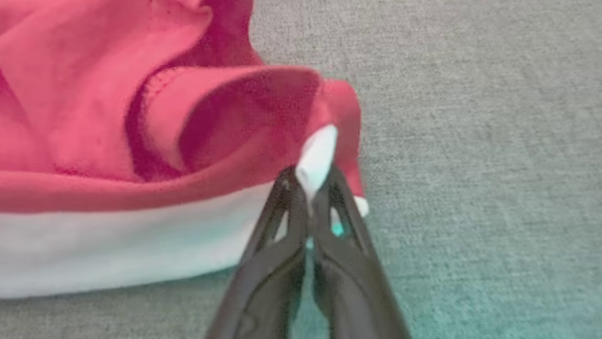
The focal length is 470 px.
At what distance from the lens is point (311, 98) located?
0.337 ft

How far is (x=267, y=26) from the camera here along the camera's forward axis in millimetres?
168

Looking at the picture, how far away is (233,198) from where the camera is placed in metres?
0.105

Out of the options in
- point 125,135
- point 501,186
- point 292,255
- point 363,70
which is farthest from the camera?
point 363,70

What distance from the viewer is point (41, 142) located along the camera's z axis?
122 millimetres

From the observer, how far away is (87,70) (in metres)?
0.117

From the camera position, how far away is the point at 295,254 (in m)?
0.079

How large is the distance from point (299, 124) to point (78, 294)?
0.066m

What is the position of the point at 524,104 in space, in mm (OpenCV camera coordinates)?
(68, -20, 141)

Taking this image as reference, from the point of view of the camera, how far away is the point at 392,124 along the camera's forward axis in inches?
5.45

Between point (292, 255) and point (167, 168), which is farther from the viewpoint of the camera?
point (167, 168)

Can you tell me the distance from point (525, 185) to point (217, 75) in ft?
0.278

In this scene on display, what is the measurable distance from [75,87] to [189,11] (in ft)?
0.112

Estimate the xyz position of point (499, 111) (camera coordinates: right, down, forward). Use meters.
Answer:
(0.059, -0.017, 0.140)

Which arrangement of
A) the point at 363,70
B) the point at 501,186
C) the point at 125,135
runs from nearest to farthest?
1. the point at 125,135
2. the point at 501,186
3. the point at 363,70

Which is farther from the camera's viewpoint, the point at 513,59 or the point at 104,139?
the point at 513,59

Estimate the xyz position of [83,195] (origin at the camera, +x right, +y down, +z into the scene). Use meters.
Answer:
(-0.047, 0.006, 0.102)

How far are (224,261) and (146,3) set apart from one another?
2.61 inches

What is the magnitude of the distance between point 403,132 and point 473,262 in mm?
42

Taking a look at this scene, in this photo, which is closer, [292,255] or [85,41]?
[292,255]

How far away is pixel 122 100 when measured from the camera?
10.3 centimetres

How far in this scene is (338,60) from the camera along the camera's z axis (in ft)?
0.510

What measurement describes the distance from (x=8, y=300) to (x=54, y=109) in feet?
0.154
